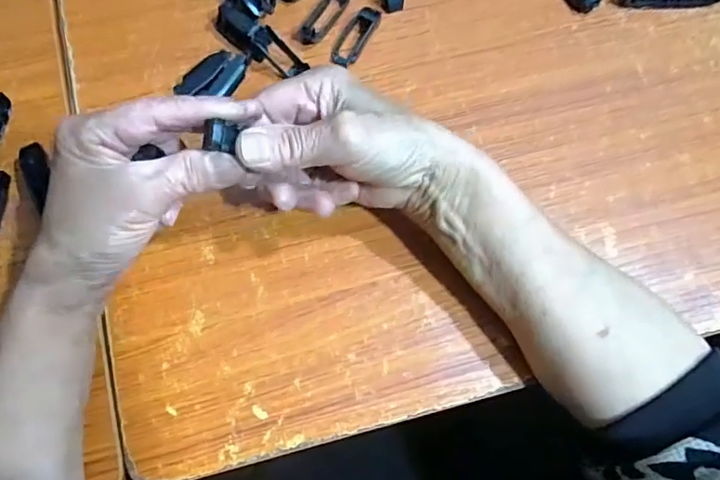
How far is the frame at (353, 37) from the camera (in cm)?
39.5
